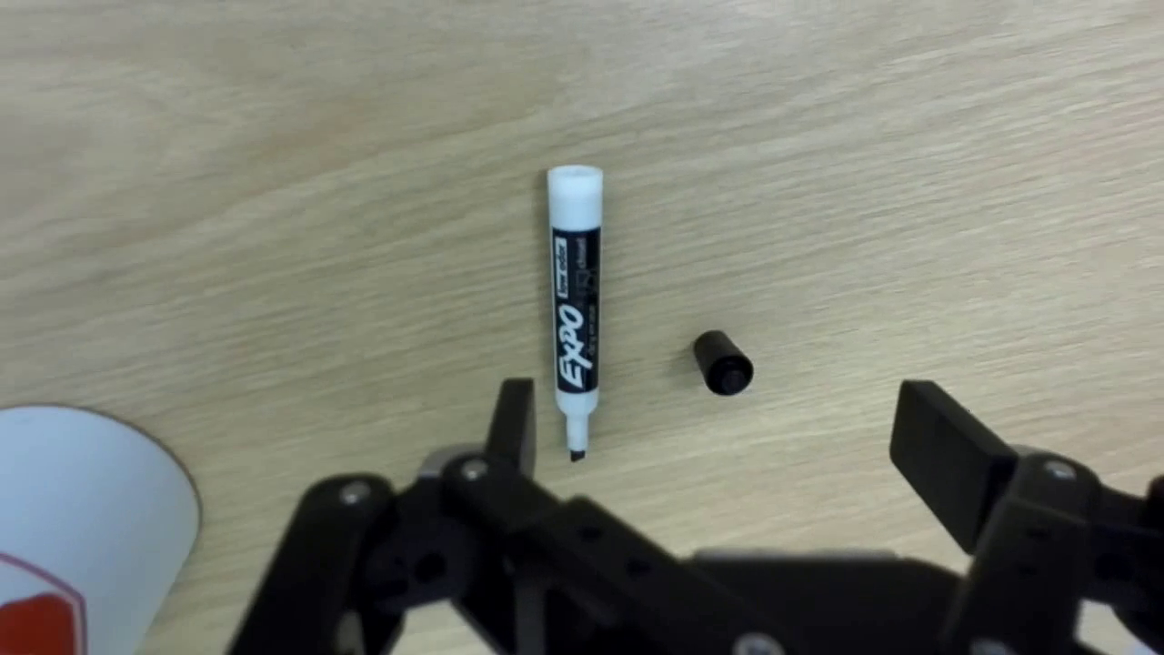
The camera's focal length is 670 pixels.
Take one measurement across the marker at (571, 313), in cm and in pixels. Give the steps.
Physical span ≈ 1.6 cm
Endpoints: (553, 313), (598, 313)
Span in pixels = 598 - 553 = 45 px
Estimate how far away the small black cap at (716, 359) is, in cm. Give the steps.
Physical span ≈ 2.7 cm
Endpoints: (697, 338), (743, 390)
Span in pixels = sqrt((743 - 697)^2 + (390 - 338)^2) = 69 px
Distance = focal length * physical span / span in pixels = 670 * 2.7 / 69 = 26.2 cm
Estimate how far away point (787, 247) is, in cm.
25.3
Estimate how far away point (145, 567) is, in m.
0.22
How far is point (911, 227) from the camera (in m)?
0.26
